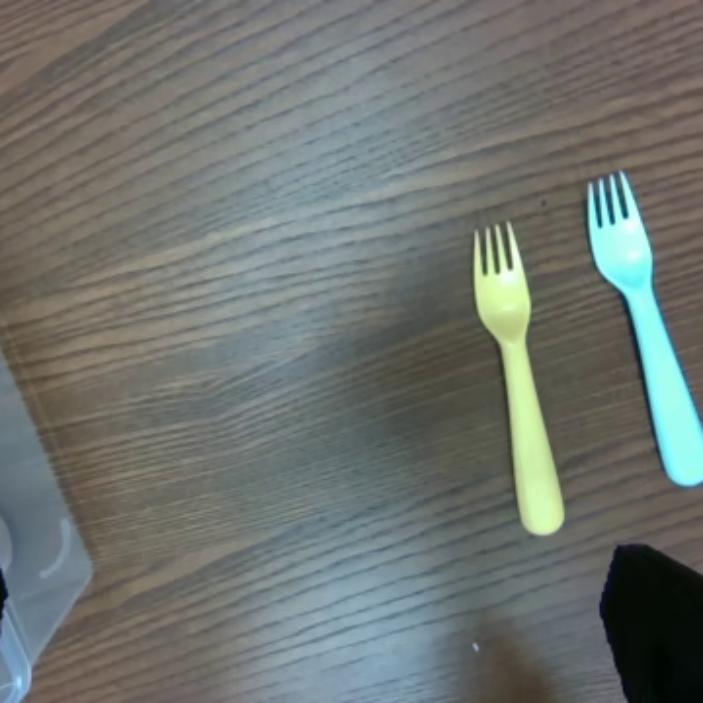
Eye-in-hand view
Operator: Suppose the pale blue fork at [618, 231] and the yellow fork at [500, 284] switched positions. On which side of the pale blue fork at [618, 231] would the yellow fork at [500, 284] then be, right or left?
[1] right [2] left
Robot: [1]
Operator: Splitting the photo into two halves along a vertical line through the gripper, is the pale blue fork at [618, 231] missing from the left or right part?
[1] right [2] left
Robot: [2]
